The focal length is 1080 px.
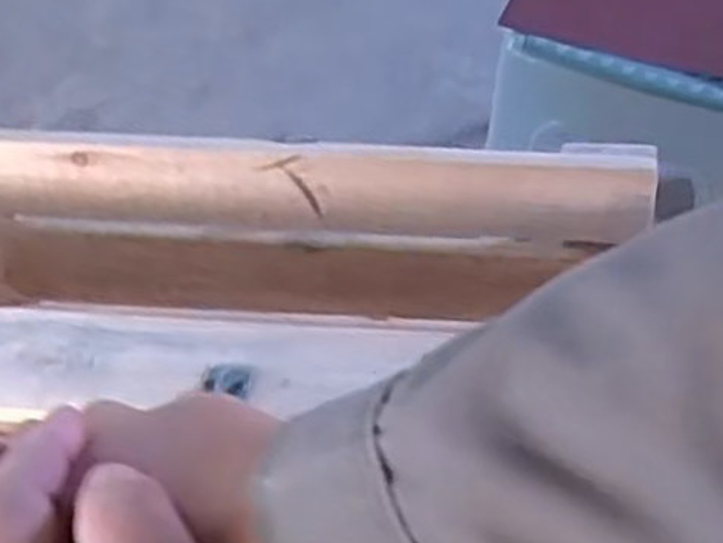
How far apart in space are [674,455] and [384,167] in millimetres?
399

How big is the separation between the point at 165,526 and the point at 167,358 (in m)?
0.253

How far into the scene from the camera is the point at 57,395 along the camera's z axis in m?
0.574

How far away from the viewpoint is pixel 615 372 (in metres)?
0.293

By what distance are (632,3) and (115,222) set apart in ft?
2.301

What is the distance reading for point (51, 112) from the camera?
1.635 meters

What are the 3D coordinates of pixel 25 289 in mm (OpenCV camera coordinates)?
(-228, 12, 785)

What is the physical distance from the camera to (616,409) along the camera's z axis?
0.955ft

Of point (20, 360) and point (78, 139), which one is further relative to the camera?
point (78, 139)

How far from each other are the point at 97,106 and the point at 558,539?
1421 mm

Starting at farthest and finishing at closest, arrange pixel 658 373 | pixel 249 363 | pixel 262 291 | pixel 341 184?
1. pixel 262 291
2. pixel 341 184
3. pixel 249 363
4. pixel 658 373

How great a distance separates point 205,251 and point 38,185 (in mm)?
110

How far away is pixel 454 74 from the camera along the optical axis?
1461 millimetres

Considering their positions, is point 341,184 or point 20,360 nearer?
point 20,360

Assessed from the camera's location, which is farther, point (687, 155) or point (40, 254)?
point (687, 155)

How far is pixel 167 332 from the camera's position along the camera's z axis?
589mm

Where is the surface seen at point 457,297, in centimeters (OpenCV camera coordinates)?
(6.5, 1.8, 72.8)

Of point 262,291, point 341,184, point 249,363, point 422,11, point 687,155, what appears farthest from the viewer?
point 422,11

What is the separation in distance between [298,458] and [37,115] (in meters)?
1.396

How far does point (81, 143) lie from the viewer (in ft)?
2.276

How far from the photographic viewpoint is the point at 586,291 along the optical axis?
0.314 meters

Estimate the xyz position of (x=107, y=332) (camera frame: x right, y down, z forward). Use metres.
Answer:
(-0.131, 0.032, 0.591)

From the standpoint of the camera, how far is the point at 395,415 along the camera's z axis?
1.069ft
